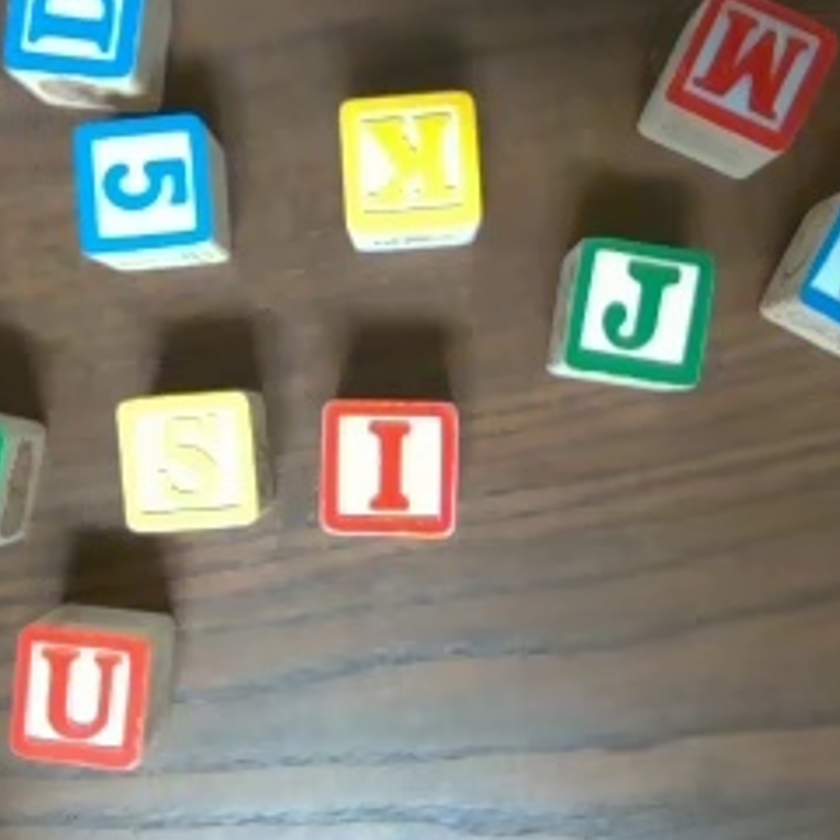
Which would be the incorrect pick if the instruction was 'take the one on the left in this view', the yellow-edged block near (404, 131) or the yellow block near (194, 481)?
The yellow-edged block

Splitting the picture with one vertical line so the yellow-edged block near (404, 131) and the yellow block near (194, 481) land on different sides, which side gets the yellow-edged block near (404, 131): left or right?
Right

